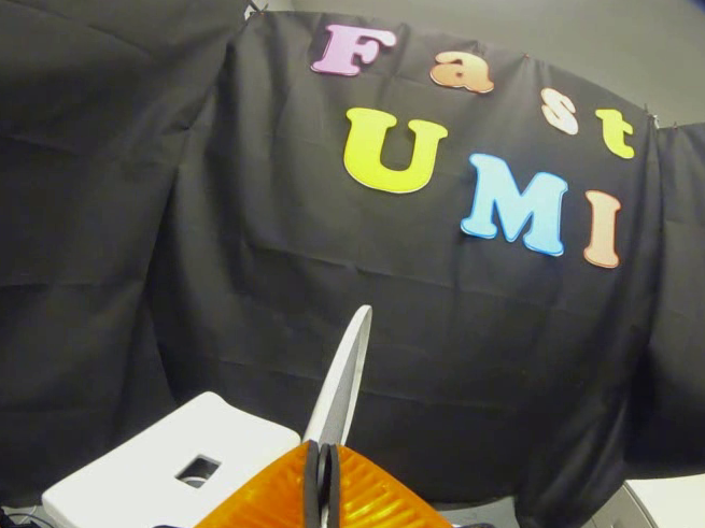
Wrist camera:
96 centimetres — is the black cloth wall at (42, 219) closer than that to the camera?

yes

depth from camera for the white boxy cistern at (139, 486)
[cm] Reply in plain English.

Maybe 24.6 centimetres.

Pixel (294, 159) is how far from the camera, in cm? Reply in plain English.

106.7 centimetres from the camera.

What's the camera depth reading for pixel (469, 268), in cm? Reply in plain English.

102.2 centimetres or so.

